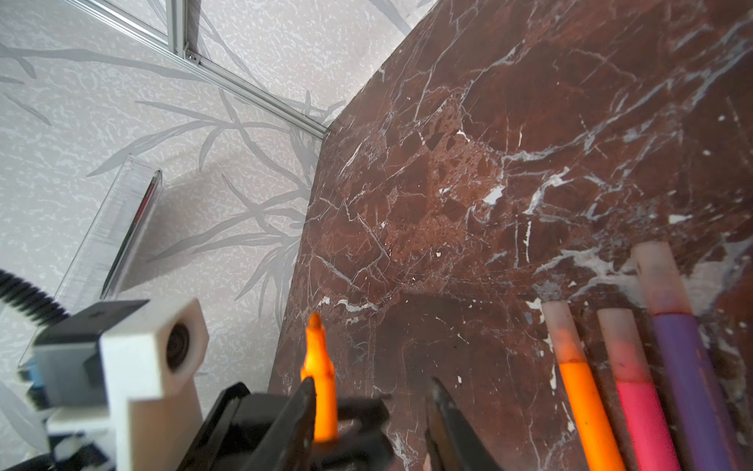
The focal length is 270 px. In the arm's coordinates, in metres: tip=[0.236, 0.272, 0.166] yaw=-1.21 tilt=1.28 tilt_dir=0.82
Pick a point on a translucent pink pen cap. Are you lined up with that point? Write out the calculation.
Translucent pink pen cap: pixel (566, 340)
Spot straight below the gripper: (564, 400)
Error right in the image ≈ 0.017 m
Error up in the image ≈ 0.030 m
Image right, in the arm's axes = (cos(yaw), sin(yaw)) = (cos(-1.21), sin(-1.21)) = (0.353, -0.936)
Image up, in the arm's axes = (-sin(yaw), cos(yaw)) = (0.936, 0.353)
Move = error right · image right + error up · image up = 0.017 · (0.353, -0.936) + 0.030 · (0.936, 0.353) = (0.034, -0.005) m
New position = tip + move = (0.236, 0.272) + (0.034, -0.005) = (0.270, 0.267) m
Distance to move = √(0.034² + (-0.005)²) = 0.034 m
Lined up (within 0.02 m)? 0.034 ≥ 0.02, so no
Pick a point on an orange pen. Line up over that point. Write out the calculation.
Orange pen: pixel (592, 422)
Spot straight below the gripper: (564, 400)
Error right in the image ≈ 0.014 m
Error up in the image ≈ -0.011 m
Image right, in the arm's axes = (cos(yaw), sin(yaw)) = (cos(-1.21), sin(-1.21)) = (0.353, -0.936)
Image up, in the arm's axes = (-sin(yaw), cos(yaw)) = (0.936, 0.353)
Move = error right · image right + error up · image up = 0.014 · (0.353, -0.936) + (-0.011) · (0.936, 0.353) = (-0.005, -0.017) m
New position = tip + move = (0.236, 0.272) + (-0.005, -0.017) = (0.231, 0.255) m
Distance to move = √((-0.005)² + (-0.017)²) = 0.018 m
Already lined up (within 0.02 m)? 0.018 < 0.02, so yes
